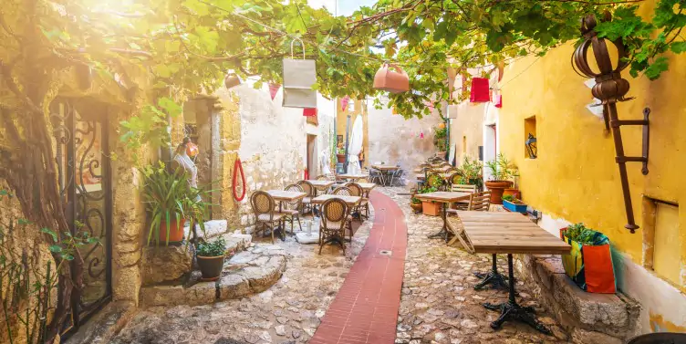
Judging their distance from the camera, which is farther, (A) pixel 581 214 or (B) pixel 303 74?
(A) pixel 581 214

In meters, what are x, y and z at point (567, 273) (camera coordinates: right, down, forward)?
(2.14, 0.96, 3.43)

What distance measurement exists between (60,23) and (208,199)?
14.4 feet

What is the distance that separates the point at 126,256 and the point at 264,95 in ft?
15.6

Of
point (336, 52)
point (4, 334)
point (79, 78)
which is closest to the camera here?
point (4, 334)

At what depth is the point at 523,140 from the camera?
5.98 meters

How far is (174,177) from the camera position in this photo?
397cm

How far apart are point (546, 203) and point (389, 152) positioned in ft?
43.0

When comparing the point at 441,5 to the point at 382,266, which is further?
the point at 382,266

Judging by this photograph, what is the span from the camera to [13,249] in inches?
80.9

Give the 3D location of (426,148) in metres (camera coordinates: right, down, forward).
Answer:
(4.08, -1.16, 17.62)

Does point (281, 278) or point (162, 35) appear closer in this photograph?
point (162, 35)

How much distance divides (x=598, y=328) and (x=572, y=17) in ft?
7.99

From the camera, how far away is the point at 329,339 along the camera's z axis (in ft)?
10.7

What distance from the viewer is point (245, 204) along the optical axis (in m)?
6.92

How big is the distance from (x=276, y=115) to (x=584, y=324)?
6998 millimetres

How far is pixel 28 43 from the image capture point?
78.9 inches

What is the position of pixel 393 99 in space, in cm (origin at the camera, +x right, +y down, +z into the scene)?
(65, -92, 462)

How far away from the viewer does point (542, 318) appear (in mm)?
3611

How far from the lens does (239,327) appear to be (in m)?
3.48

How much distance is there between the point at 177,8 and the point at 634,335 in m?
3.94

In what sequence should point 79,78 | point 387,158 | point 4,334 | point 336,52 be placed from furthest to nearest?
point 387,158
point 336,52
point 79,78
point 4,334

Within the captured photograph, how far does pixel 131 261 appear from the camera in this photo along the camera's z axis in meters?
3.68
